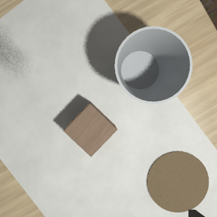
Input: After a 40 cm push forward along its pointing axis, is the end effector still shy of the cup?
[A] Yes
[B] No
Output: B
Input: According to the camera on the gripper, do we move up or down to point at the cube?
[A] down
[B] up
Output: B
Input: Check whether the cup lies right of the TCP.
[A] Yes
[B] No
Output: A
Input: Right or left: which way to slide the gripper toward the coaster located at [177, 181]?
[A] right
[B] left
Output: A
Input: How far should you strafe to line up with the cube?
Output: 0.2 cm left
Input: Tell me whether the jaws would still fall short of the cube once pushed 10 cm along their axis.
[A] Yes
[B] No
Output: A
